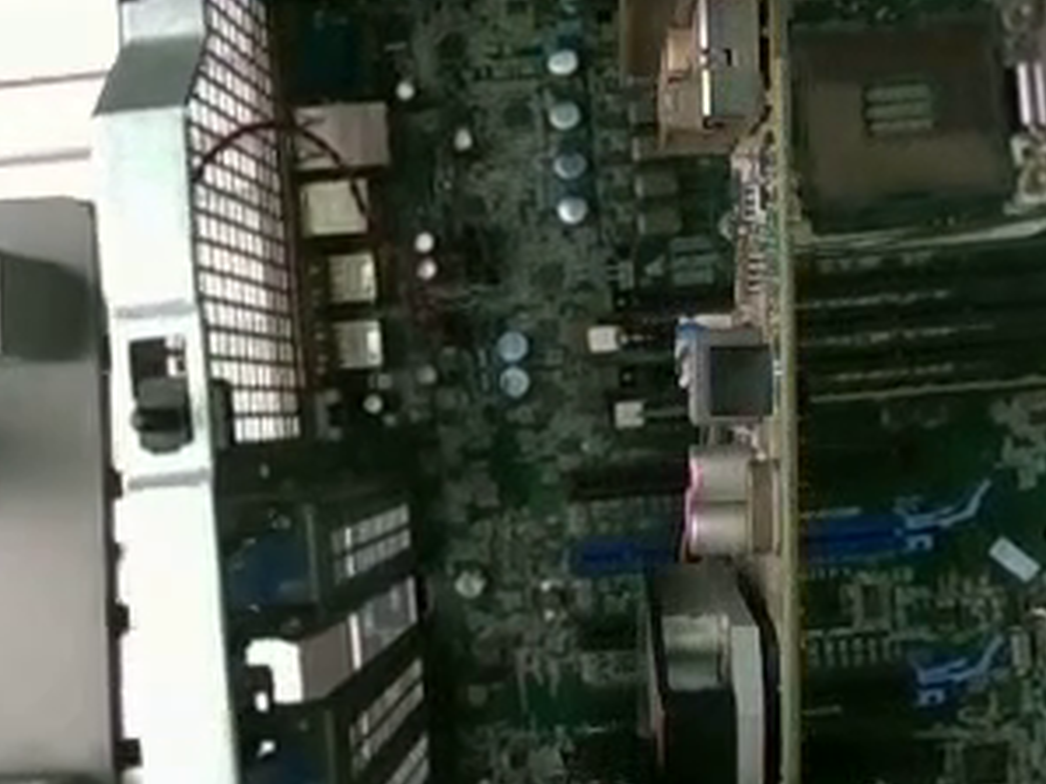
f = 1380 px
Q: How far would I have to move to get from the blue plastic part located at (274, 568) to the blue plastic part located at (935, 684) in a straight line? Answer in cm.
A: 19.1 centimeters.
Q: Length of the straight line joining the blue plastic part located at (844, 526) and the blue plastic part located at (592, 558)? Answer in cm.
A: 7.0 centimeters.
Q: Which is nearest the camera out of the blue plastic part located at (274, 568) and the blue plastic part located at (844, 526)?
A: The blue plastic part located at (274, 568).
